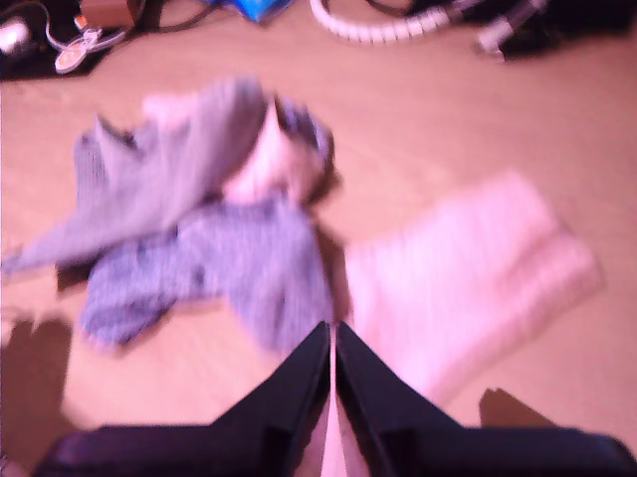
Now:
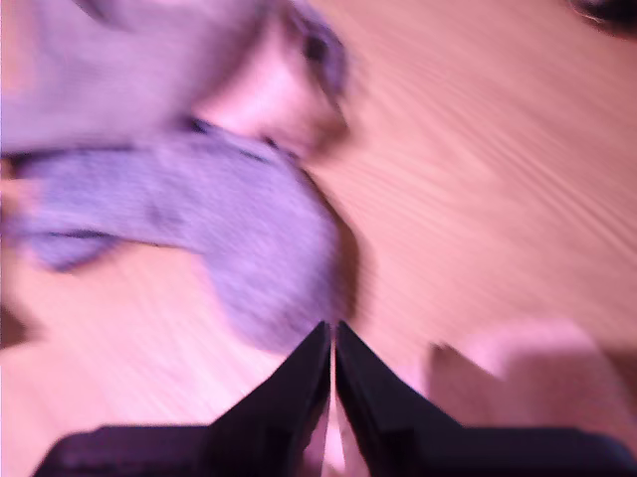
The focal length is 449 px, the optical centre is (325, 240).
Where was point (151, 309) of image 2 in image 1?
[193, 352]
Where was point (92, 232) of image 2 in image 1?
[134, 297]
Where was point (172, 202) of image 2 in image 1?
[196, 258]
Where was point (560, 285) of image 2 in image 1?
[525, 230]
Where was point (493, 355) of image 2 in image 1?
[488, 298]
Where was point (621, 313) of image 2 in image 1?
[581, 235]
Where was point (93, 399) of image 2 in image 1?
hidden
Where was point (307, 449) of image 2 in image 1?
on the gripper
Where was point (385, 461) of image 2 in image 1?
on the gripper
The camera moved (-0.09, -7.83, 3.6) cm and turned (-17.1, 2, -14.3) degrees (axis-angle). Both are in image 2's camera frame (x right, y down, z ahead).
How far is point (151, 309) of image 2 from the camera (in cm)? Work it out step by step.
In image 1: (193, 352)
Lens distortion: small
Without the rotation = (193, 352) rotated by (17.1, -2, 14.3) degrees = (171, 180)
Disparity in y = 180 - 309 = -129 px
Pixels from centre = 180 - 240 = -60 px
Depth = (focal length · move down - pixels from centre · move ahead) / disparity = (449 · (-7.83) - (-60) · 3.6) / (-129) = (-3515.67 - (-216)) / (-129) = -3299.67 / (-129) = 25.6 cm
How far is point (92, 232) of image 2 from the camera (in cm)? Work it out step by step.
In image 1: (134, 297)
Lens distortion: small
Without the rotation = (134, 297) rotated by (17.1, -2, 14.3) degrees = (119, 110)
Disparity in y = 110 - 232 = -122 px
Pixels from centre = 110 - 240 = -130 px
Depth = (focal length · move down - pixels from centre · move ahead) / disparity = (449 · (-7.83) - (-130) · 3.6) / (-122) = (-3515.67 - (-468)) / (-122) = -3047.67 / (-122) = 25.0 cm
